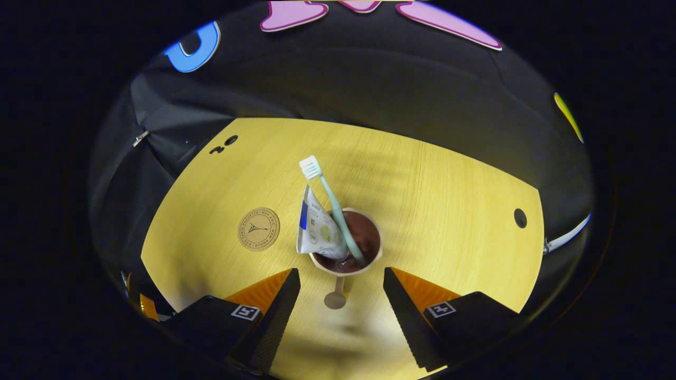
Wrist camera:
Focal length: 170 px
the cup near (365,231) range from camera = 0.186 m
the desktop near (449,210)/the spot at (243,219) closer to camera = the desktop near (449,210)
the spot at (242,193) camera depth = 0.331 m
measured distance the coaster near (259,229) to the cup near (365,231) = 0.198 m
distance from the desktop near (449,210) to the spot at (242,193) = 0.415 m
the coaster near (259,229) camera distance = 0.279 m
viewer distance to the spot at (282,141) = 0.411 m
